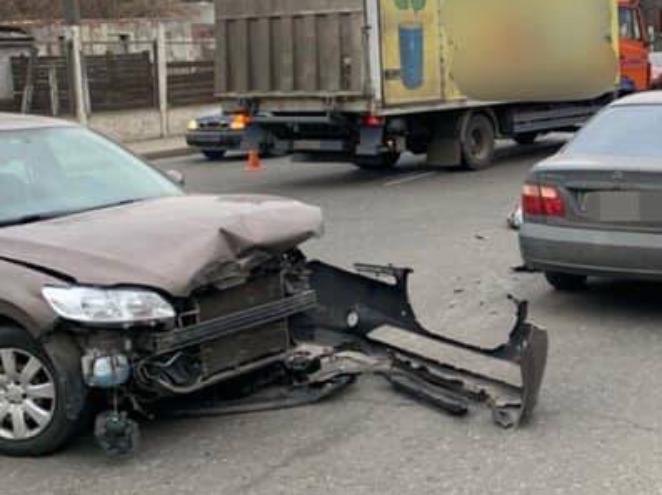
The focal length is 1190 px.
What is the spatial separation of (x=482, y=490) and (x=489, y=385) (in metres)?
1.29

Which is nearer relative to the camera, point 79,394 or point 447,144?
point 79,394

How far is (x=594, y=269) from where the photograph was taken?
763 cm

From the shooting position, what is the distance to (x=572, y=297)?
8401 millimetres

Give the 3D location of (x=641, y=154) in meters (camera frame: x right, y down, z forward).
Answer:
(2.07, -0.62, 7.80)

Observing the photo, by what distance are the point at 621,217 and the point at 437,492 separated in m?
3.22

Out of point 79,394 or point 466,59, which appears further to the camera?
point 466,59

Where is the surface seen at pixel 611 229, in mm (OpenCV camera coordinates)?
(1805, -114, 7560)

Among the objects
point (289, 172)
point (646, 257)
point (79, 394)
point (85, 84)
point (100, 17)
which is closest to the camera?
point (79, 394)

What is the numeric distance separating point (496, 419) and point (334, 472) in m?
0.92

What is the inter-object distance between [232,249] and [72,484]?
1227 mm

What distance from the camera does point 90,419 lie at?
5.71 meters

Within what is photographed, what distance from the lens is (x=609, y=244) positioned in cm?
753

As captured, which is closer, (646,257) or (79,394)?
(79,394)

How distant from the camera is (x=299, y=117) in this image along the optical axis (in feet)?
52.4

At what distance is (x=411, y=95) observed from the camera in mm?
15898

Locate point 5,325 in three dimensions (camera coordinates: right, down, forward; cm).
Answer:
(-142, 34, 558)

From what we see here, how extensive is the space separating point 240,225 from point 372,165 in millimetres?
10916

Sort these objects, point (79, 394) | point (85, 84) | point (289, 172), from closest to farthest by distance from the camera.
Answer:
1. point (79, 394)
2. point (289, 172)
3. point (85, 84)

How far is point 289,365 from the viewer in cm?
634

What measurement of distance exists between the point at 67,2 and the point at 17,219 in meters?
19.0

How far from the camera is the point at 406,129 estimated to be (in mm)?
16244

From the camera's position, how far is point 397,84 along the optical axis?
51.4 feet
